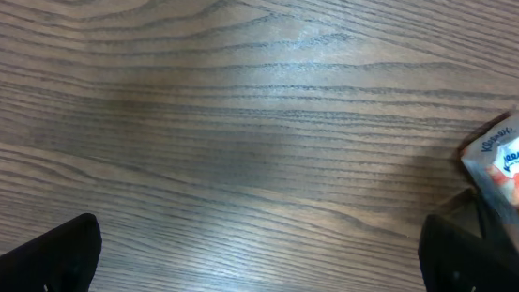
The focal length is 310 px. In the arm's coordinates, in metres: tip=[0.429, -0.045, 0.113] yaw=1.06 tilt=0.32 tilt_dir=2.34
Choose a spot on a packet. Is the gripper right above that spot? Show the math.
Packet: pixel (509, 156)
Spot straight below the gripper: (237, 146)
Error right in the picture ≈ 0.183 m
Error up in the picture ≈ -0.004 m
Picture right, in the arm's axes = (cos(yaw), sin(yaw)) = (cos(1.06), sin(1.06)) = (0.489, 0.872)
Picture up, in the arm's axes = (-sin(yaw), cos(yaw)) = (-0.872, 0.489)
Move = error right × picture right + error up × picture up = 0.183 × (0.489, 0.872) + (-0.004) × (-0.872, 0.489) = (0.093, 0.158) m
Goal = tip + move = (0.429, -0.045) + (0.093, 0.158) = (0.522, 0.113) m
Length of the move = √(0.093² + 0.158²) = 0.183 m
Lined up (within 0.02 m)? 0.183 ≥ 0.02, so no
